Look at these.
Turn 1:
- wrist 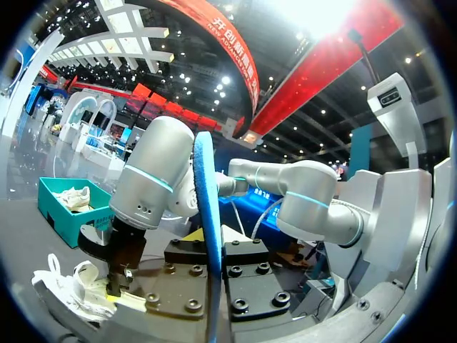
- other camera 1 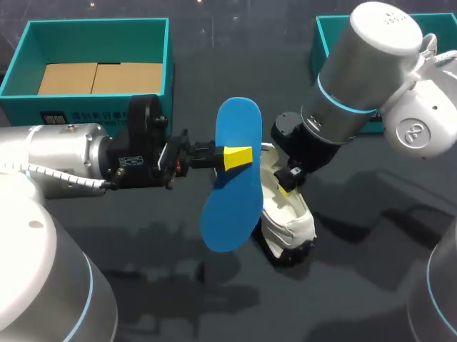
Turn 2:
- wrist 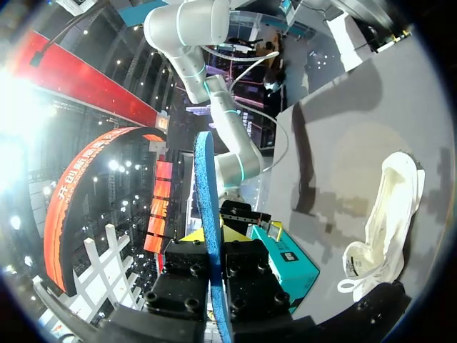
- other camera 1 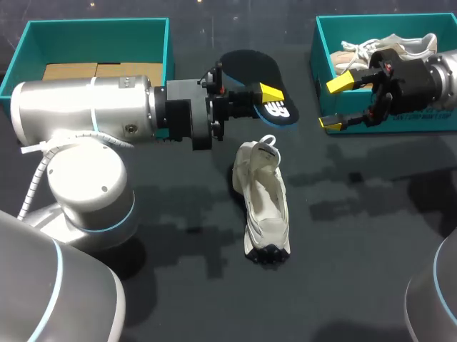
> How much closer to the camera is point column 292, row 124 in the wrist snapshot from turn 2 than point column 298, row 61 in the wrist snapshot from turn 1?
254 cm
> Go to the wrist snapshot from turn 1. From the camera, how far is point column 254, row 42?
Approx. 326 cm
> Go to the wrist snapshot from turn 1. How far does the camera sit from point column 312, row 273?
Approx. 161 cm
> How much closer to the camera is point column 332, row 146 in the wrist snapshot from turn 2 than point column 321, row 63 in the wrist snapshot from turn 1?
198 cm
